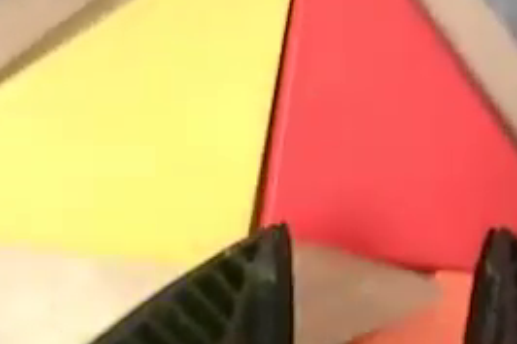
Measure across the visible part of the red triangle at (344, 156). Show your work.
Actual size ≈ 4.6 cm
Endpoints: (261, 214), (464, 74)
Size in the image = √((464 - 261)² + (214 - 74)²) = 247 px
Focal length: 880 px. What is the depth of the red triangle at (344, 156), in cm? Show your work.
Distance from the camera = focal length · actual size / size in the image = 880 · 4.6 / 247 = 16.4 cm
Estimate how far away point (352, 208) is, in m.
0.160
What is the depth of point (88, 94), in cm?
14.9
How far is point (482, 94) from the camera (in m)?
0.169
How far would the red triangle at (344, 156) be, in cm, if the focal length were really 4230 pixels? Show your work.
Distance from the camera = focal length · actual size / size in the image = 4230 · 4.6 / 247 = 78.8 cm
